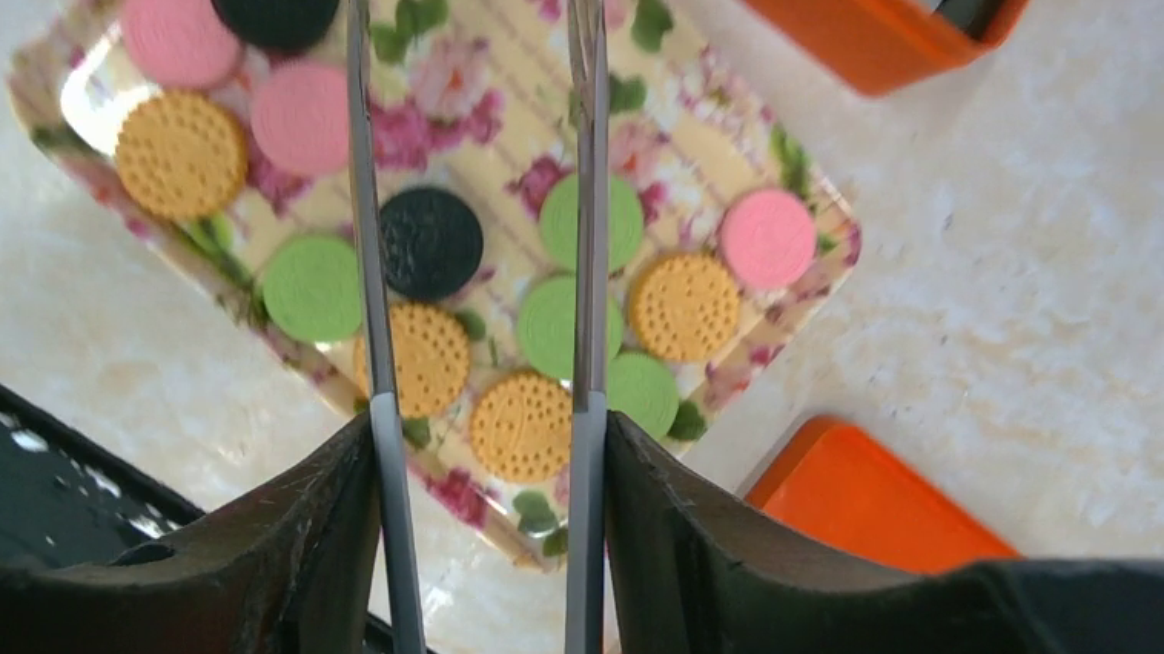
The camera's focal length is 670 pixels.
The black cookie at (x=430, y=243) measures 4.0 centimetres across.
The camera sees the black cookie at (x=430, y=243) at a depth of 26.9 centimetres.
